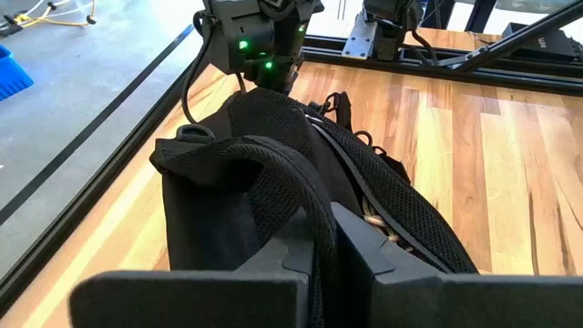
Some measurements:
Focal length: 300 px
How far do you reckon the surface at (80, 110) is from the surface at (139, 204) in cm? Approx. 176.7 cm.
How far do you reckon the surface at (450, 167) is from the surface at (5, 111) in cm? Approx. 248.7 cm.
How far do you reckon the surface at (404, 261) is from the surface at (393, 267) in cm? Approx. 0.4 cm.
